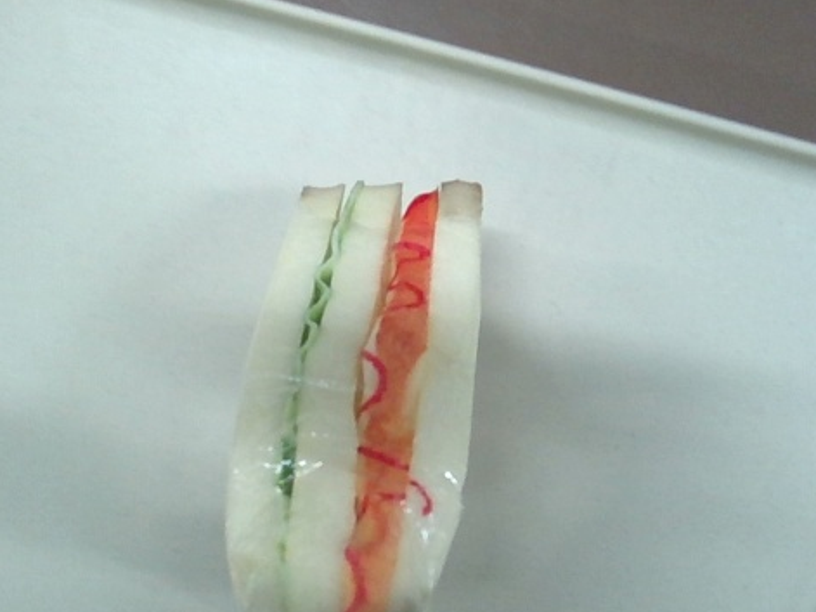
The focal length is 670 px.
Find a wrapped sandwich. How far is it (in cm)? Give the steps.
Location: (350, 444)
Opposite edges: (230, 469), (460, 495)
Size in the image = √((460 - 230)² + (495 - 469)²) = 231 px
Real size ≈ 4.4 cm
Distance from the camera = focal length × real size / size in the image = 670 × 4.4 / 231 = 12.8 cm
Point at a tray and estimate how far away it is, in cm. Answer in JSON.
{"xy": [697, 410], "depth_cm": 24.0}
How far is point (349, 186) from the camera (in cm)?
22.0
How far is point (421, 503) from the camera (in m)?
0.124
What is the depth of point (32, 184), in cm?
22.1
